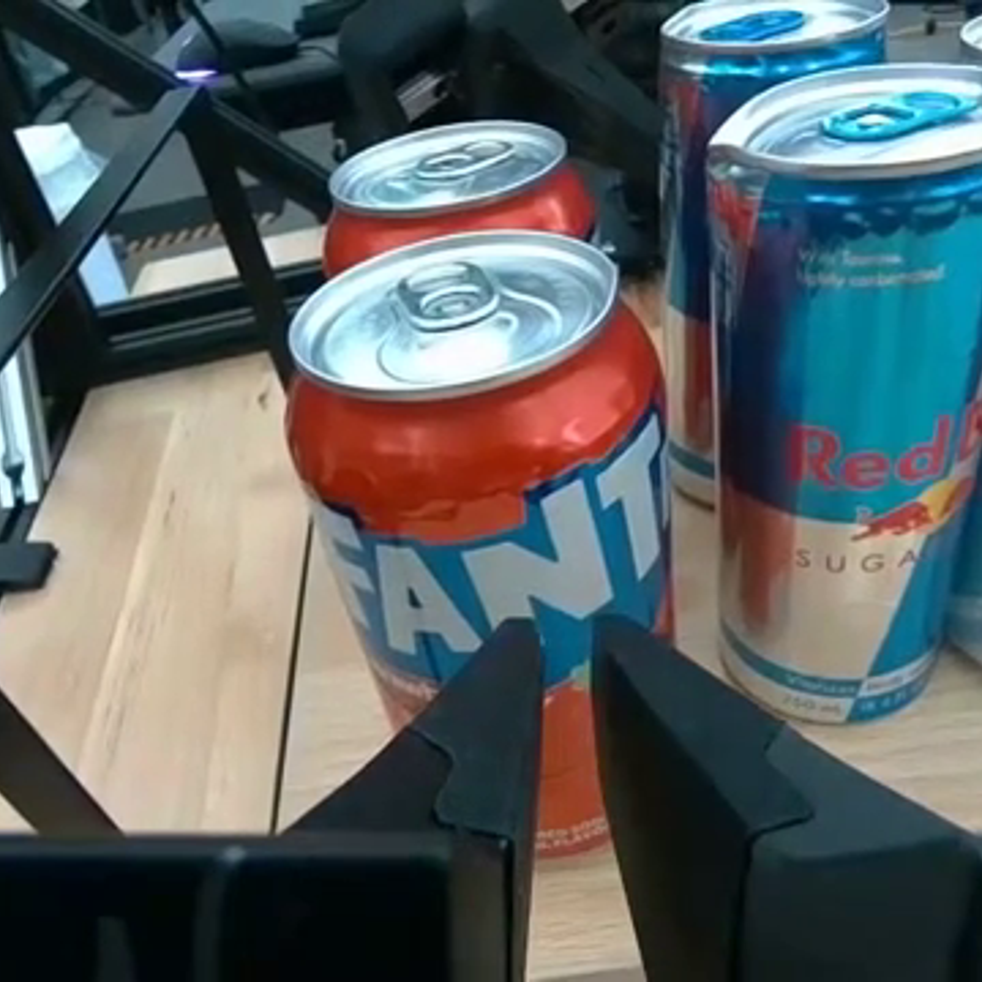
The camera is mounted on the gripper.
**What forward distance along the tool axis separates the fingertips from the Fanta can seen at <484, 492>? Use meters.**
approximately 0.024 meters

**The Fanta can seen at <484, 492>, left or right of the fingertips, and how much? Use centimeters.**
left: 1.2 centimeters

